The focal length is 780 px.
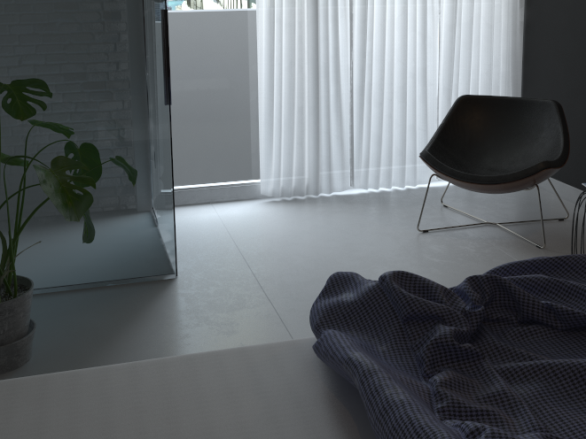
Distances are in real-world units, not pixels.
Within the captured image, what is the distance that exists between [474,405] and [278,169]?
11.2 feet

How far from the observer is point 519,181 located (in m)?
4.00

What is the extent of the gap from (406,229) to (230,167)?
4.12 feet

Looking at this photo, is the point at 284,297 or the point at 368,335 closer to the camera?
the point at 368,335

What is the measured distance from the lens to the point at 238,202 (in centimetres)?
501

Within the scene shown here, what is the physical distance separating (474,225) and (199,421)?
117 inches

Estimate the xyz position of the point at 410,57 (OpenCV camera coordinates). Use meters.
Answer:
(0.77, -1.06, 5.02)

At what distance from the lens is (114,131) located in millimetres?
3530

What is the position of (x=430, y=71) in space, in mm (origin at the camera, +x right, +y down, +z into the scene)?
(906, -973, 5075)

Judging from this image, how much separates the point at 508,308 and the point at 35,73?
2304 mm

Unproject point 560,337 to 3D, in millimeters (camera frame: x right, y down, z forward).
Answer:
(648, 283, 1945)

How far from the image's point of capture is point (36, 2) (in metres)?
3.28

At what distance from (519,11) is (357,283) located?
364 centimetres

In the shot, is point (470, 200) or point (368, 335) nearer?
point (368, 335)

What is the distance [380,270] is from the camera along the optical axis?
386 centimetres

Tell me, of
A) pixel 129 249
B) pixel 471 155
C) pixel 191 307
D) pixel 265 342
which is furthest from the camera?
pixel 471 155

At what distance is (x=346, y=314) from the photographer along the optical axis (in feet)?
6.64

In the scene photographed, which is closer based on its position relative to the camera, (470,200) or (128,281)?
(128,281)

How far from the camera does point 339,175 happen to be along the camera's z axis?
5.10 meters

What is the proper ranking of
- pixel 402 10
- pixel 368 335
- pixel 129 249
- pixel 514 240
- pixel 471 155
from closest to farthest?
pixel 368 335 → pixel 129 249 → pixel 514 240 → pixel 471 155 → pixel 402 10

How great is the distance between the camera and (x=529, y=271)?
2.19m

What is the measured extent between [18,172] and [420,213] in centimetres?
212

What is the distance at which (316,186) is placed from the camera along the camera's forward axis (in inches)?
199
